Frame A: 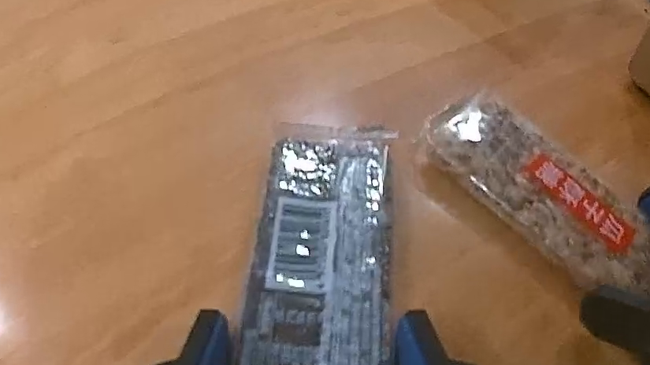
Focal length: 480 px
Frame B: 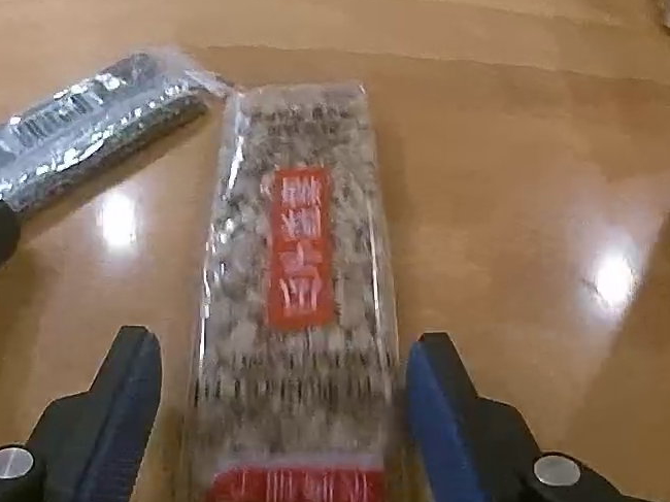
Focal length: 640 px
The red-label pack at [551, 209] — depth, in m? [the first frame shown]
0.143
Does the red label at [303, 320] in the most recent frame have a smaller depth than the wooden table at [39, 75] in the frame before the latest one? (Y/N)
Y.
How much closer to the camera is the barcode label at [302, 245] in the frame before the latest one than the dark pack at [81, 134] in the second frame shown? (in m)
0.046
